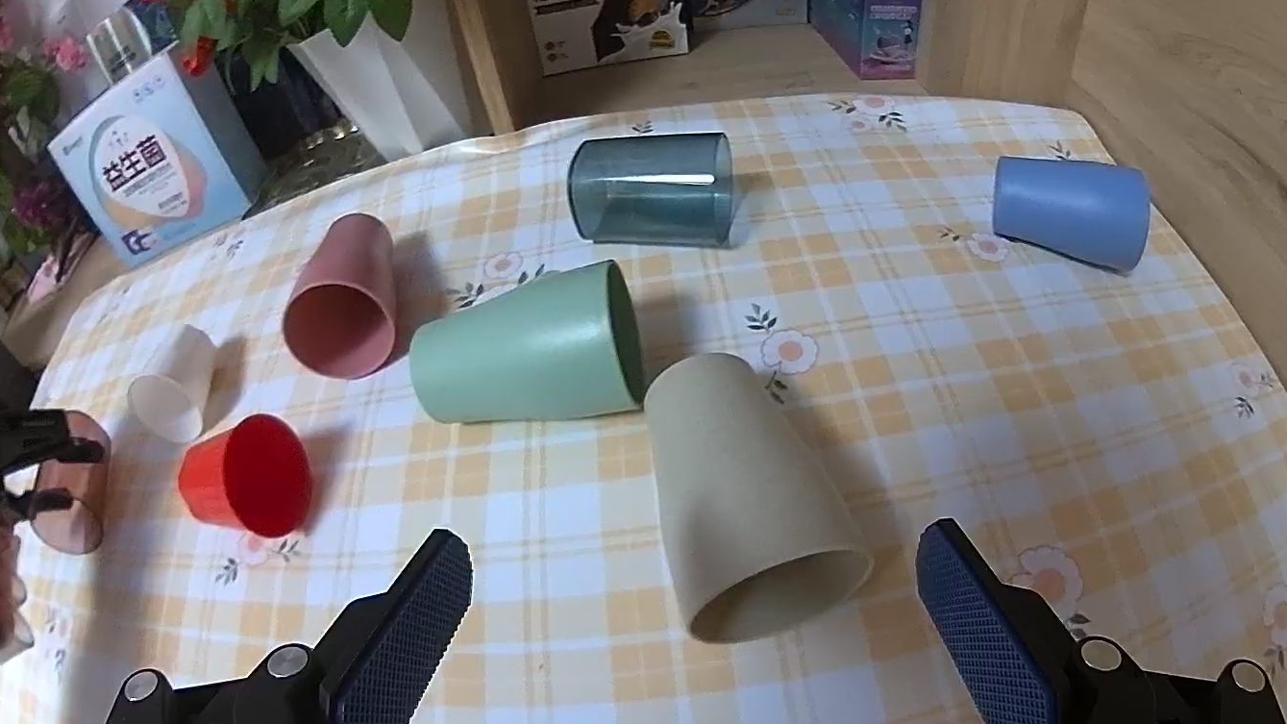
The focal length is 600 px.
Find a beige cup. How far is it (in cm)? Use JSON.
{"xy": [764, 544], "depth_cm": 18.1}
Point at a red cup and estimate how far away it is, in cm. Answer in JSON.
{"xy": [241, 479], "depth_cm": 23.8}
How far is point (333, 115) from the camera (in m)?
0.646
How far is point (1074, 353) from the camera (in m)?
0.299
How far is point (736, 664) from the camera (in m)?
0.221
